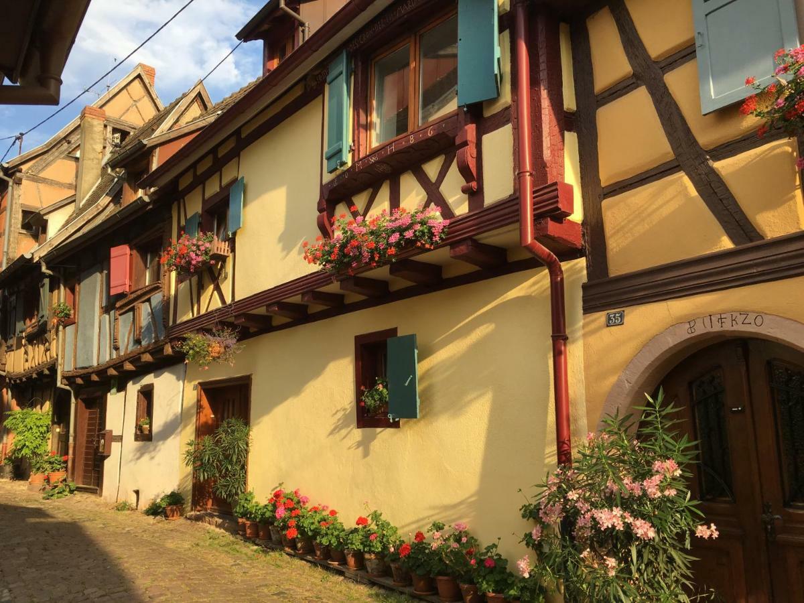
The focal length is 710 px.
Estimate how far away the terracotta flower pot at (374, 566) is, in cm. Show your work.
Endpoints: (375, 554), (375, 577)
Actual size ≈ 21.8 cm
Size in the image = 577 − 554 = 23 px
Distance = focal length × actual size / size in the image = 710 × 21.8 / 23 = 673.0 cm
